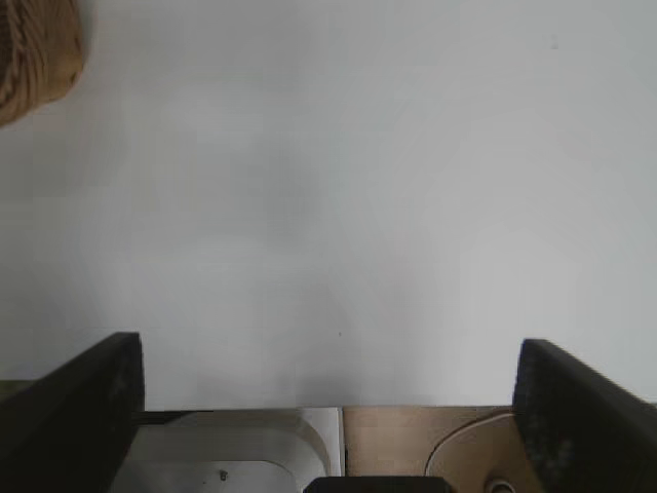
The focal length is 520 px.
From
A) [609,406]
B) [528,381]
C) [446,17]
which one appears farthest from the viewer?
[446,17]

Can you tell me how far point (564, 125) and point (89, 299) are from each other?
31.3 cm

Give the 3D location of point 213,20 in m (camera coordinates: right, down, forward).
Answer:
(-0.074, -0.132, 0.318)

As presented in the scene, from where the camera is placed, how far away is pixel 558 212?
0.32 meters

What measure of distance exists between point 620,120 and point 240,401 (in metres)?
0.29

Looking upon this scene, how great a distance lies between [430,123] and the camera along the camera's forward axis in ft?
1.04

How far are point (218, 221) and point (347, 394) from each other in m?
0.14

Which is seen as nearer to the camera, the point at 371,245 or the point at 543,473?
the point at 543,473

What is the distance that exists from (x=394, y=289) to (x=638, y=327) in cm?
14.8

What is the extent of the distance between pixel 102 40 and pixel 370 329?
245mm

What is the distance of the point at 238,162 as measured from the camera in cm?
32.4

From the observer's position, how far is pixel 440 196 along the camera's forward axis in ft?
1.04

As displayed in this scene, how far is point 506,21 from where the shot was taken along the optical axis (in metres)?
0.31

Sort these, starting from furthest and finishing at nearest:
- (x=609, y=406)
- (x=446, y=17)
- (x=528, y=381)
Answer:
(x=446, y=17) → (x=528, y=381) → (x=609, y=406)

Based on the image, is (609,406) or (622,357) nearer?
(609,406)

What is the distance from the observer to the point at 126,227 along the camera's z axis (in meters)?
0.33

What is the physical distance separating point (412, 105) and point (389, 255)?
93 millimetres

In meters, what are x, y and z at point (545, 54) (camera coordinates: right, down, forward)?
(0.126, -0.108, 0.310)

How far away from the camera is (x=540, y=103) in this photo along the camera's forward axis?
312 millimetres

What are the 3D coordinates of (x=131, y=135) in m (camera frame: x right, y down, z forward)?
(-0.127, -0.064, 0.327)

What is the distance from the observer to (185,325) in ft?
1.09

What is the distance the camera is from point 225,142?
32.3 centimetres
